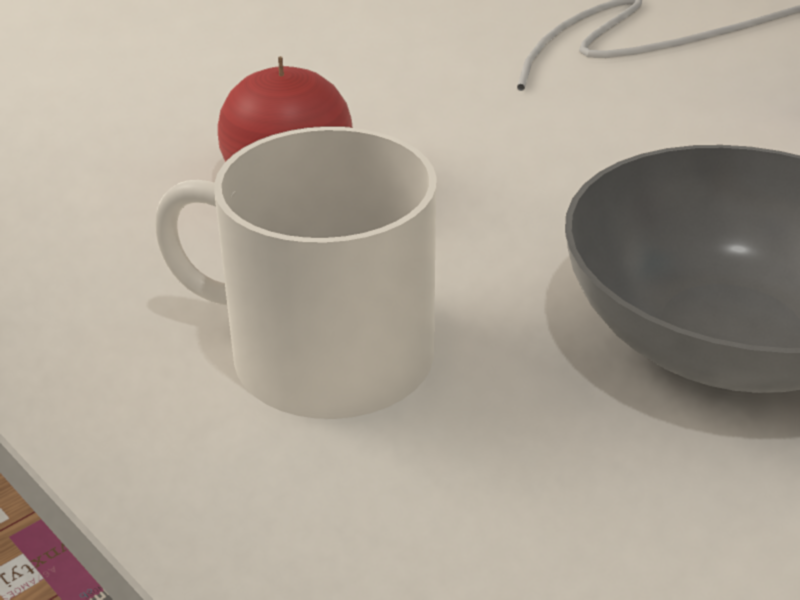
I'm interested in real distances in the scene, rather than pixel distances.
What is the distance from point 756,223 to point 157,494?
1.040 ft

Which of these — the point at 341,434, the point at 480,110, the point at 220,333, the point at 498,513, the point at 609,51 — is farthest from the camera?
the point at 609,51

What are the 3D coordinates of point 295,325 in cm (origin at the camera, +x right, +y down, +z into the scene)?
(-4.2, 1.0, 48.3)

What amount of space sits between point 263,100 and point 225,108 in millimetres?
26

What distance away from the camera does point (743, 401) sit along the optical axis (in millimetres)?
518

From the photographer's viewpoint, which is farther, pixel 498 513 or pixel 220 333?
pixel 220 333

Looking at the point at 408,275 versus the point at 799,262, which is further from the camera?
the point at 799,262

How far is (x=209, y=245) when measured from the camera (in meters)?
0.617

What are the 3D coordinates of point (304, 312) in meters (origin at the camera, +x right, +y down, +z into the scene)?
(-0.038, 0.005, 0.478)

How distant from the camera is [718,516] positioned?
0.465m

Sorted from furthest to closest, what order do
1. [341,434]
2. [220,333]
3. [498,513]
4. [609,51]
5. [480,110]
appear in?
[609,51] → [480,110] → [220,333] → [341,434] → [498,513]

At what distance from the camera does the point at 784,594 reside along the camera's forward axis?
43.4 cm

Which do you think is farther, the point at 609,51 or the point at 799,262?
the point at 609,51

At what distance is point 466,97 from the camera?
0.747 m

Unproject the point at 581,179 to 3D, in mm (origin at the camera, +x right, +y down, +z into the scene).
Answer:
(101, -67, 667)

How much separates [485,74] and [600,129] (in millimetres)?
98

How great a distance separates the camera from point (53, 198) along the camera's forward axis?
65.5 cm

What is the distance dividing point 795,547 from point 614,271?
16.5cm

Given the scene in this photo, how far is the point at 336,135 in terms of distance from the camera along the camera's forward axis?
52.9 cm

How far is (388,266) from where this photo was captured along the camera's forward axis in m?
0.473

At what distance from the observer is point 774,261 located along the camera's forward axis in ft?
1.917

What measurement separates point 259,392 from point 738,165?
26.1 cm

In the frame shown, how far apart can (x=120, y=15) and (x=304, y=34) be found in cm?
13.7
